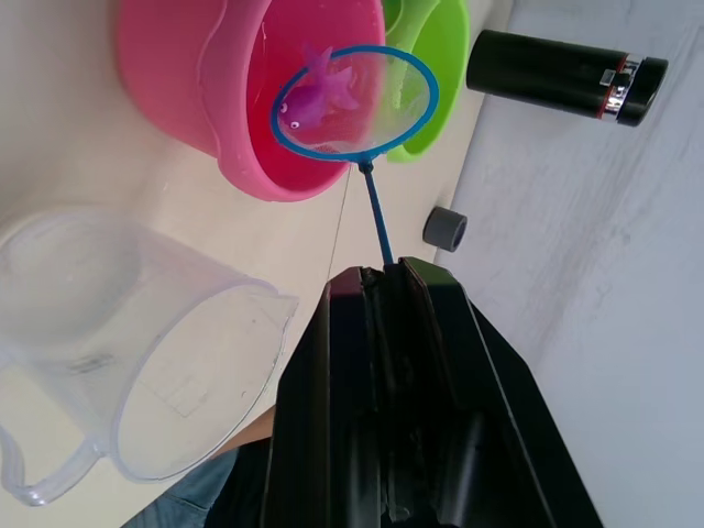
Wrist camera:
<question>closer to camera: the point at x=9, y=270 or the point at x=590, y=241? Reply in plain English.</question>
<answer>The point at x=9, y=270 is closer.</answer>
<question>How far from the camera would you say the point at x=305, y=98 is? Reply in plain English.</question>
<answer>Roughly 17.7 centimeters.</answer>
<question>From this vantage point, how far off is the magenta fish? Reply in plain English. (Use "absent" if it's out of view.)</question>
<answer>I'd estimate 17.8 centimeters.</answer>
